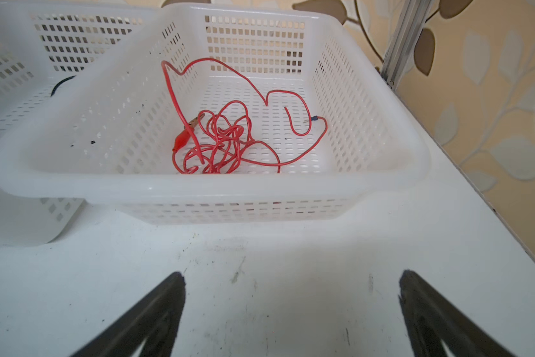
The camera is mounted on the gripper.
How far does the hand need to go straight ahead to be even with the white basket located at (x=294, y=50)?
roughly 362mm
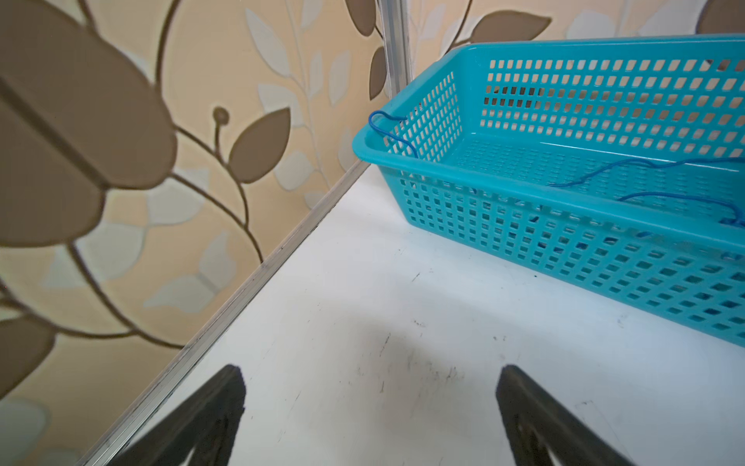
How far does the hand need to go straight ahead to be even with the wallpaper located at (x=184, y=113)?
roughly 205mm
